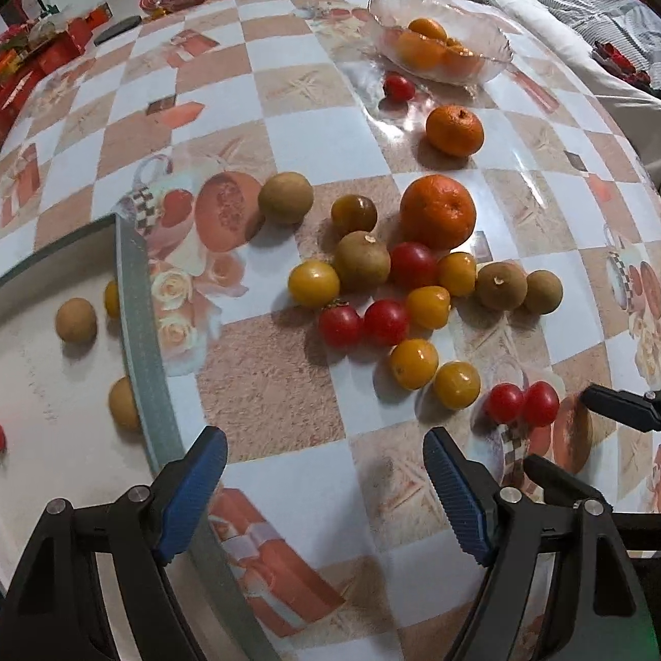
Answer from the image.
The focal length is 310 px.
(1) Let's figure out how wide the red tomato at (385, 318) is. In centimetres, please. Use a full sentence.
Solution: A grasp on the red tomato at (385, 318) requires a jaw opening of about 2.0cm.
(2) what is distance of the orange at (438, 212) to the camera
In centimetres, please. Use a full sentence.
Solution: The distance from the camera to the orange at (438, 212) is 12.5cm.
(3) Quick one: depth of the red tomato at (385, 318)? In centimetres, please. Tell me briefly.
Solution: The camera depth at the red tomato at (385, 318) is 13.0cm.
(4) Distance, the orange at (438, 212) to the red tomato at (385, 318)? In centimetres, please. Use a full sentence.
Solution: The straight-line distance between the orange at (438, 212) and the red tomato at (385, 318) is 5.5cm.
